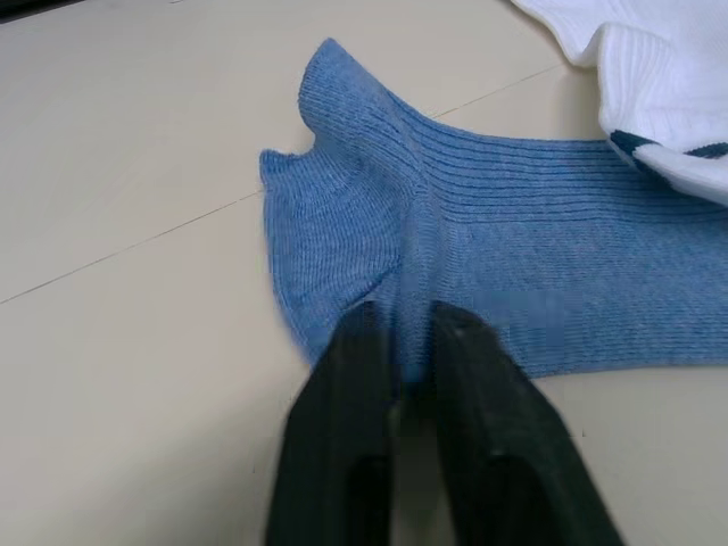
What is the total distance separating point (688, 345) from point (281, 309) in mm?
89

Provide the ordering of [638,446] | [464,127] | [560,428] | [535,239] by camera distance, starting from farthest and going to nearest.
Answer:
[464,127] → [535,239] → [638,446] → [560,428]

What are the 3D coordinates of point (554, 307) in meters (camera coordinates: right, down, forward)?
(0.043, 0.009, 0.101)

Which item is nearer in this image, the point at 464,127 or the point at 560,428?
the point at 560,428

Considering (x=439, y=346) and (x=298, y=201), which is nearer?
(x=439, y=346)

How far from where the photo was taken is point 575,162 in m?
0.128

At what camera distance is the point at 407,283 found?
0.320ft

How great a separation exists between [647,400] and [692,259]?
0.039 m

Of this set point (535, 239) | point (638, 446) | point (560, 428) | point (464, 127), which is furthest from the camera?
point (464, 127)

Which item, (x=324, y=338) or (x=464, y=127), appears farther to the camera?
(x=464, y=127)

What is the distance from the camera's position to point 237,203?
138 millimetres

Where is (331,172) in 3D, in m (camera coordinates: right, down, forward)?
(-0.008, -0.026, 0.123)

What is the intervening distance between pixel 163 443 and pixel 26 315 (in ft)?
0.196

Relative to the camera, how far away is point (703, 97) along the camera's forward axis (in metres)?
0.150

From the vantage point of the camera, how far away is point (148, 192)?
146mm

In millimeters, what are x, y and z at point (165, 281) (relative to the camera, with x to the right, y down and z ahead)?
(-53, 3, 121)

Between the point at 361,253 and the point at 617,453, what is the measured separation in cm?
6.6

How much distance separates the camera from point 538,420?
0.062 meters

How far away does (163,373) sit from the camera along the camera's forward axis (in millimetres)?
103

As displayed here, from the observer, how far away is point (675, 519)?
7.9cm

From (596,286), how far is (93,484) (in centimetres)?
11.6

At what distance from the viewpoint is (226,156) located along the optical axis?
0.154 m
